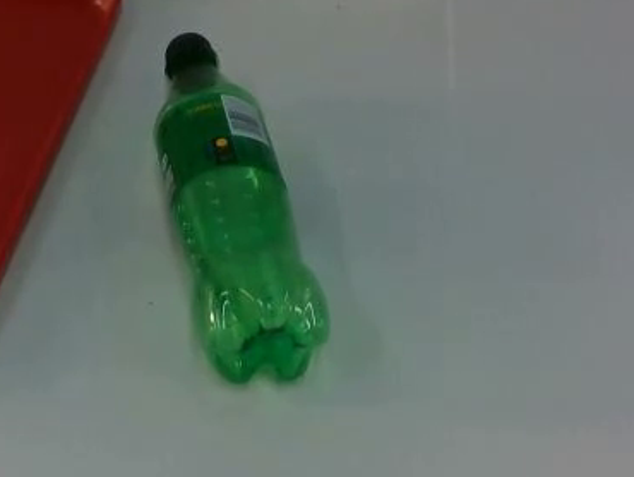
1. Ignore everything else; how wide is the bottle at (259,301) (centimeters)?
It measures about 5.7 centimeters.
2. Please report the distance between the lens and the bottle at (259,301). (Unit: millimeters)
466 millimeters from the camera.
